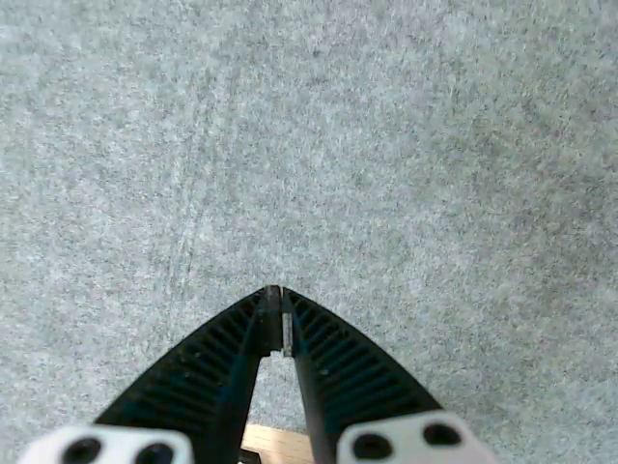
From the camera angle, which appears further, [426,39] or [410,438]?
[426,39]

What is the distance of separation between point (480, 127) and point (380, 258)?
0.091m

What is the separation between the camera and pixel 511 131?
24.3cm

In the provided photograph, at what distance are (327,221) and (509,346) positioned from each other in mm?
137

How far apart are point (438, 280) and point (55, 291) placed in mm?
229

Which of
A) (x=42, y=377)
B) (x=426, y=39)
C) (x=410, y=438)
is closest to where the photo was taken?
(x=410, y=438)

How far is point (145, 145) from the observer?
0.801 ft

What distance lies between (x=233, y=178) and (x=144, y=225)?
0.059 meters

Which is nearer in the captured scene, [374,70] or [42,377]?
[374,70]

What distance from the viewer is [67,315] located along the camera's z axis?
0.878 feet

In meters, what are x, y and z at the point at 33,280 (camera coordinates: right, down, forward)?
(-0.158, 0.032, 0.262)

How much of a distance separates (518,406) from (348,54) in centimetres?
24.0

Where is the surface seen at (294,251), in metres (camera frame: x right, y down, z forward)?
(-0.002, 0.015, 0.258)

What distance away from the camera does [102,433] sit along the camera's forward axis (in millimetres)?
74

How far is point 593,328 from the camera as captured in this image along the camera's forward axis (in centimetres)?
26.9

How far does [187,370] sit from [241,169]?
165mm

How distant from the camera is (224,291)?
0.263 metres

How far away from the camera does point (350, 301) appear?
265 mm

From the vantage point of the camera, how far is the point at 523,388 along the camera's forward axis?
278 mm

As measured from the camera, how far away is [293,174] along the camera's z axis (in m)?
0.248

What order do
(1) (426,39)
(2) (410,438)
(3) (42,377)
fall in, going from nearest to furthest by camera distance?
(2) (410,438), (1) (426,39), (3) (42,377)

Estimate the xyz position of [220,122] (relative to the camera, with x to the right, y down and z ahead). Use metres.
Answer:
(-0.043, -0.057, 0.241)
